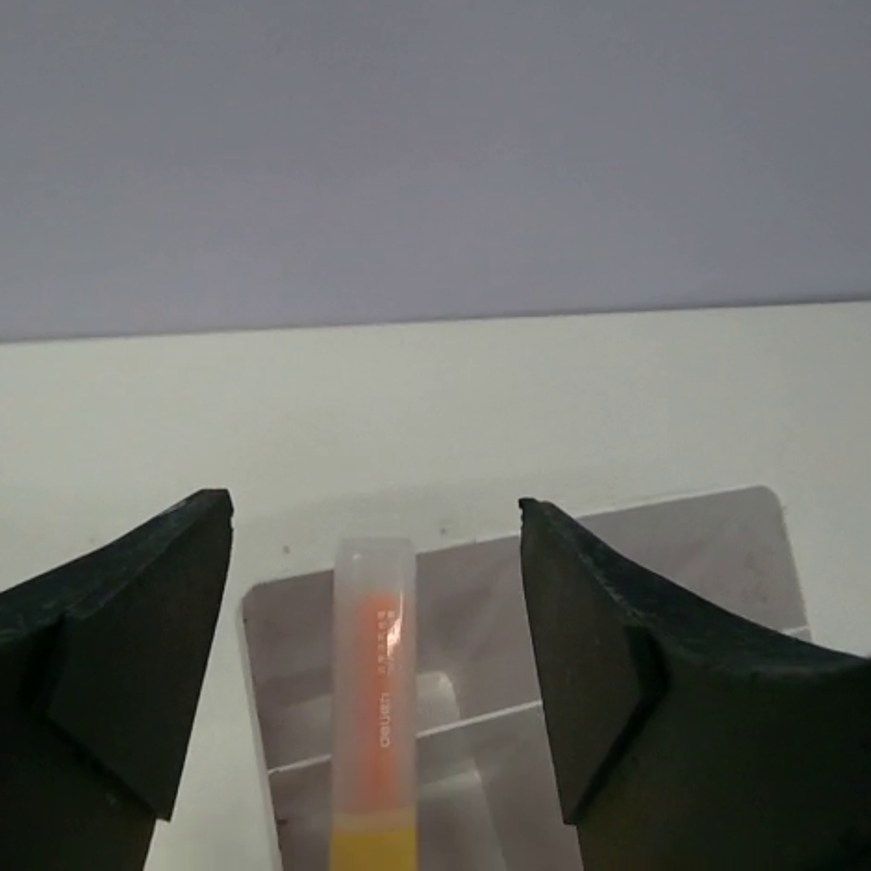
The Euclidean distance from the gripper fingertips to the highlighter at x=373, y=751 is 8.2 centimeters.
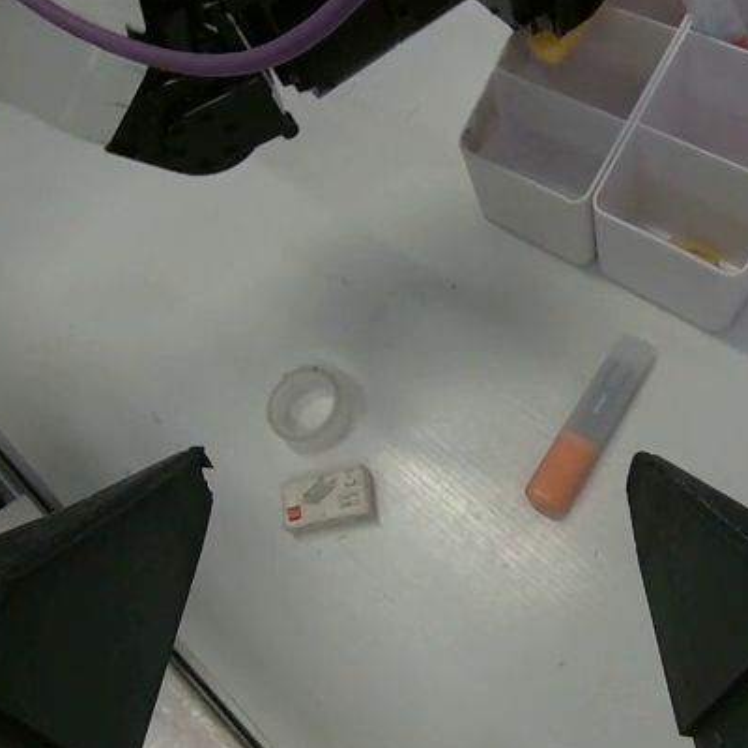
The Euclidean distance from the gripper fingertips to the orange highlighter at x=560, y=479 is 27.5 centimeters.
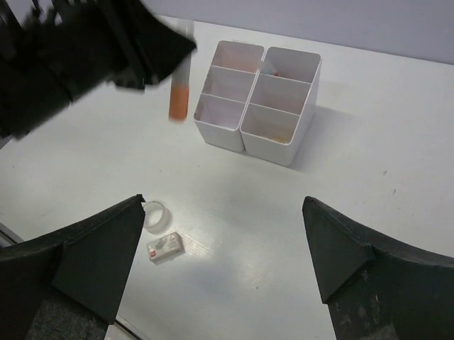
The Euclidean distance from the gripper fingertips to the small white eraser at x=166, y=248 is 33.9 centimeters.
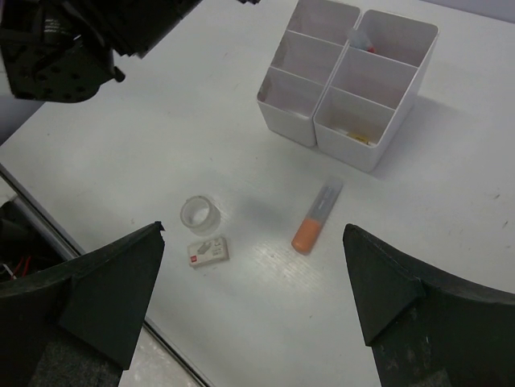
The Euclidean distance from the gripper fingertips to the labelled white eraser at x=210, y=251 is 30.3 centimeters.
